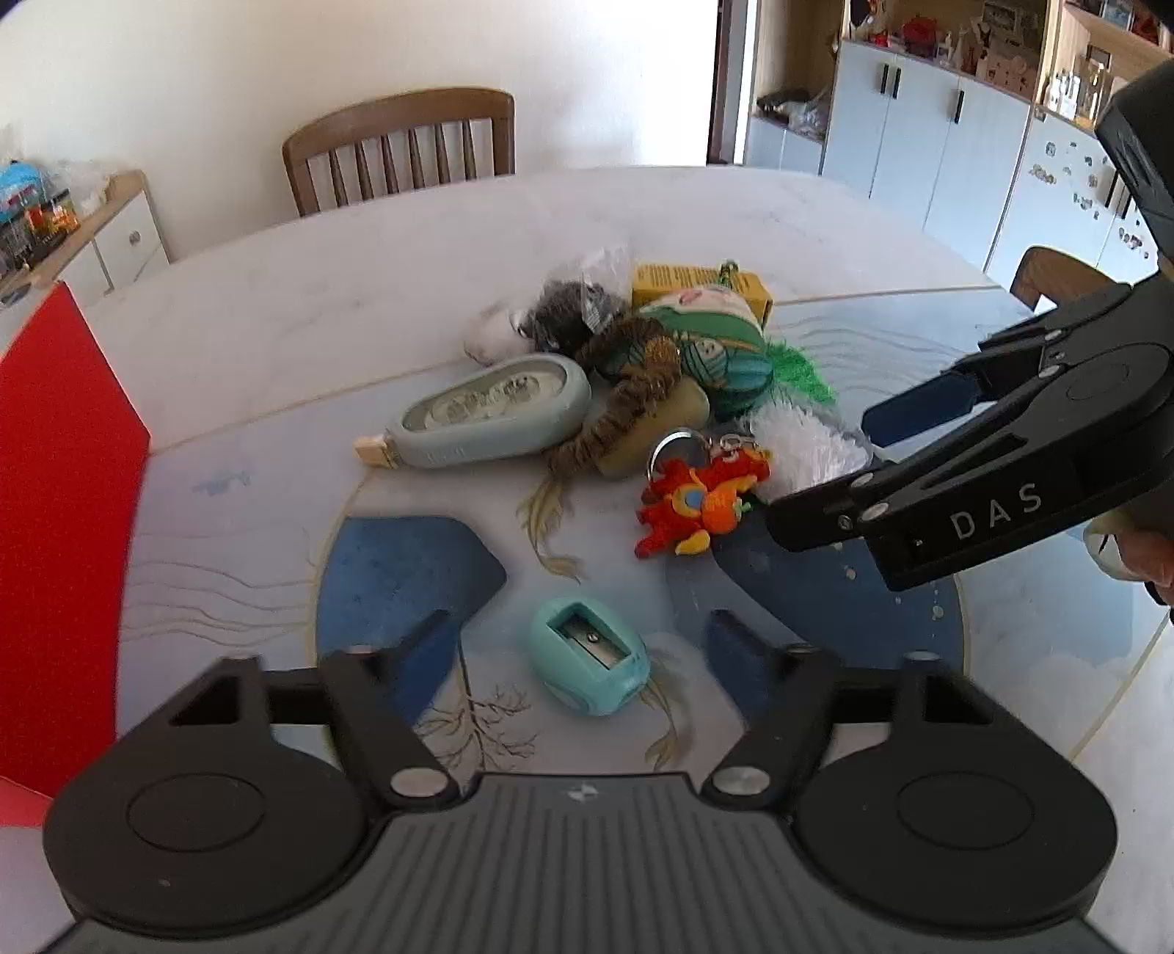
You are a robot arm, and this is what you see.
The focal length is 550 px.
max dimension of the grey-green case: 3.6 inches.
the teal pencil sharpener width (real): 1.5 inches.
depth to the grey-green case: 8.2 inches.
farthest of the teal pencil sharpener and the wooden chair: The wooden chair.
the red-orange plush keychain depth (from camera): 7.5 inches.
